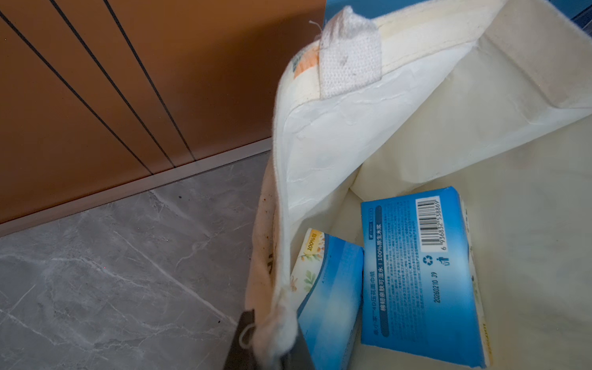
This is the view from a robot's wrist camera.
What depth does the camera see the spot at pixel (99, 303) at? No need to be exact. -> It's 33 centimetres away.
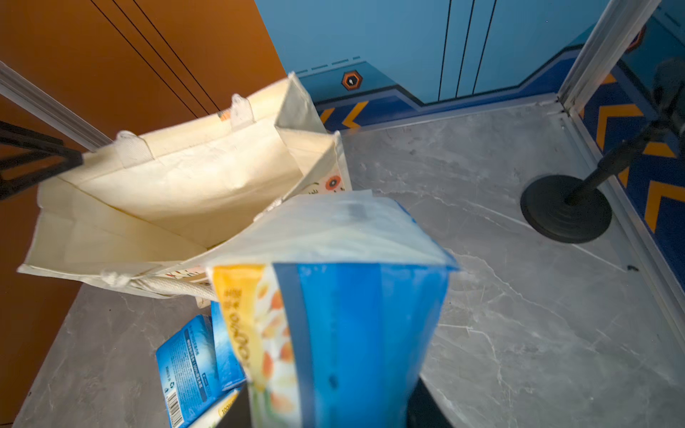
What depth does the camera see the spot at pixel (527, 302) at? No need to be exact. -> It's 36 centimetres away.
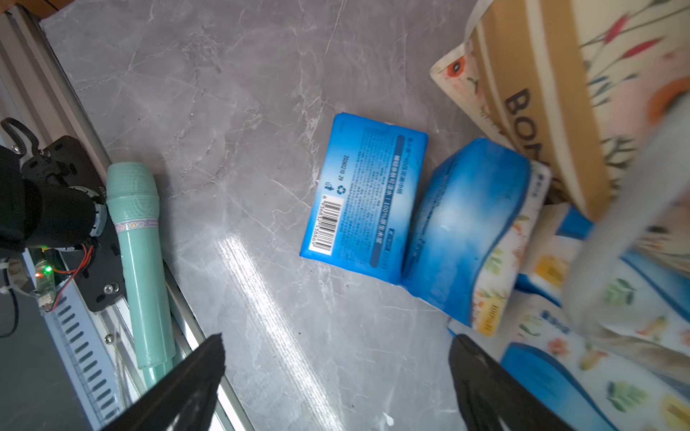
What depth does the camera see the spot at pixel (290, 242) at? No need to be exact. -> It's 28 centimetres away.
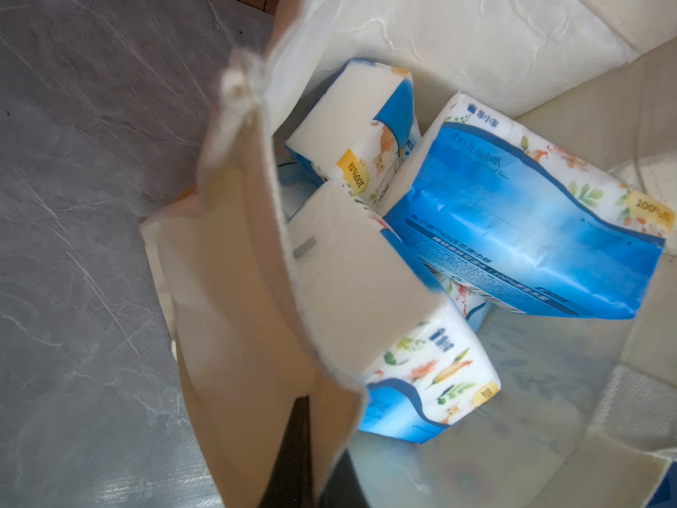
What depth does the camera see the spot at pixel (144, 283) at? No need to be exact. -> It's 29 centimetres away.
